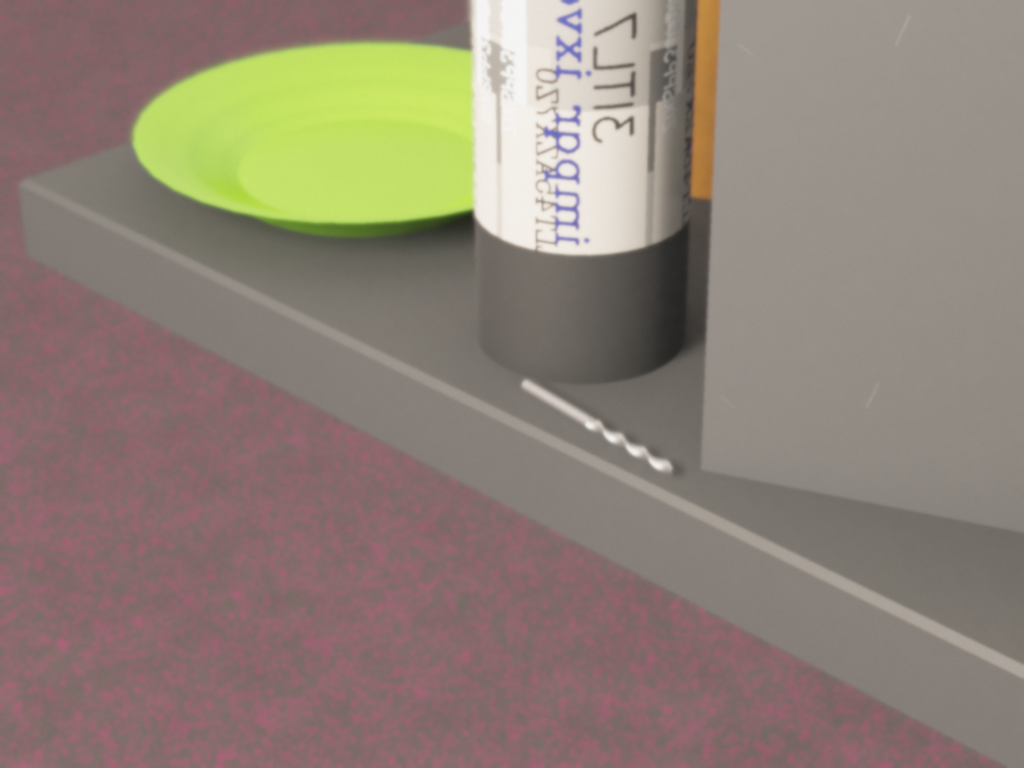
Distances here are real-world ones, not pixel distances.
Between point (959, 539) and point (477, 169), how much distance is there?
0.166 meters

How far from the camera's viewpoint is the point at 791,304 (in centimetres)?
57.6

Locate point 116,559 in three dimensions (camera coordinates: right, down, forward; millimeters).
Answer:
(-384, 170, 2279)

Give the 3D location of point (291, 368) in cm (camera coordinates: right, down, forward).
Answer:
(-6.5, -0.5, 69.6)

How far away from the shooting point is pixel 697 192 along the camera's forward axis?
755 mm

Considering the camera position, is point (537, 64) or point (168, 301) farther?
point (168, 301)

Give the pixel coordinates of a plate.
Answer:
(323, 138)

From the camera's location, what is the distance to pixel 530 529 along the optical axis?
2.323m

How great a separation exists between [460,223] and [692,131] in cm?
12.2

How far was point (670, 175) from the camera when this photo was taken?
0.629 m

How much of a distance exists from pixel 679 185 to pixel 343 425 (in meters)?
1.885

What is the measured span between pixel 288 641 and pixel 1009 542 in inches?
64.05

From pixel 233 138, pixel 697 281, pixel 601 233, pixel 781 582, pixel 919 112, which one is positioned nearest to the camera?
pixel 919 112

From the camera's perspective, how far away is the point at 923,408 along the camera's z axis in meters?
0.576

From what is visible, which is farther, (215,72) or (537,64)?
(215,72)

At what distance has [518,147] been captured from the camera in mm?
620

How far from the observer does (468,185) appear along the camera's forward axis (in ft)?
2.476

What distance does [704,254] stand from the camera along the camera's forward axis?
0.719 meters
